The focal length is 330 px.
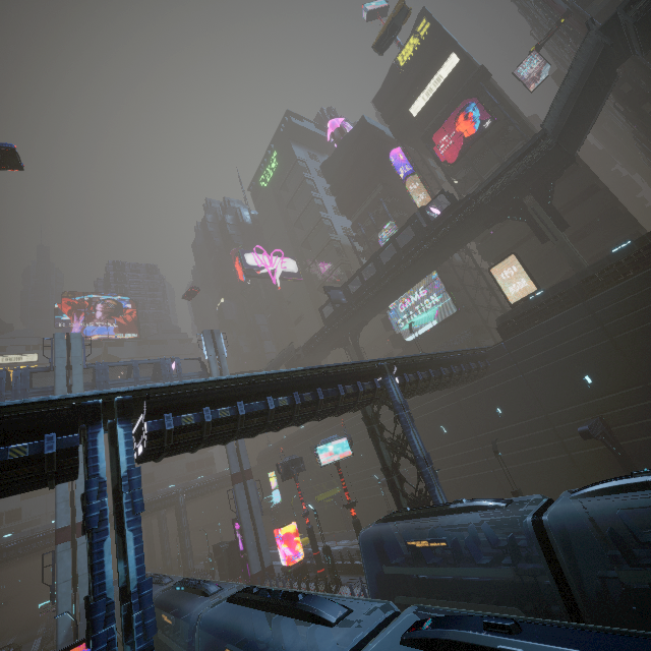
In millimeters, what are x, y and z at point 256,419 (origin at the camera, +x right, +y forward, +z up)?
(-2841, 13469, -3893)

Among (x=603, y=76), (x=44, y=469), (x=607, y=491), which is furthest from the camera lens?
(x=603, y=76)

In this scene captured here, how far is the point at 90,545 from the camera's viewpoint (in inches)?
383

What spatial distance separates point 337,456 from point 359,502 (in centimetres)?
1959

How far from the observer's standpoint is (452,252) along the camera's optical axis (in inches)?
1357

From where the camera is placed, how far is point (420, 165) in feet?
184

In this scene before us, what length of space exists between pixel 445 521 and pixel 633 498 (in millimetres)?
15742

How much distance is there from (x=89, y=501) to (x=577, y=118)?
36.0 meters

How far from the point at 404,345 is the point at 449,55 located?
123 feet

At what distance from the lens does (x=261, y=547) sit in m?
31.8

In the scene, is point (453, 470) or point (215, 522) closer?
point (453, 470)

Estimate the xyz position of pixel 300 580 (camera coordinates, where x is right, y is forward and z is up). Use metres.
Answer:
(-1.89, 24.70, -19.34)

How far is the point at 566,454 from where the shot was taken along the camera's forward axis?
23.1 meters

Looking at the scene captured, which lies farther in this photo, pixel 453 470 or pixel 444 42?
pixel 444 42

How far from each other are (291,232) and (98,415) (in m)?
71.3

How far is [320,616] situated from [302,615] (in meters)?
0.75

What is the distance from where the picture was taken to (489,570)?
9.93 m

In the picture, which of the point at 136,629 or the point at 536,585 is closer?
the point at 136,629

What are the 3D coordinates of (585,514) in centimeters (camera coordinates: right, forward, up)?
(1629, 2041, -1183)

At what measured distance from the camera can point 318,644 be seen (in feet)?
26.5

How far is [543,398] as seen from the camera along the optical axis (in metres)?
24.2

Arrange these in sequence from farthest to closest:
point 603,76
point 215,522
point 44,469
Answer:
1. point 215,522
2. point 603,76
3. point 44,469

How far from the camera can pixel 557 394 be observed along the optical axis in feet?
77.0
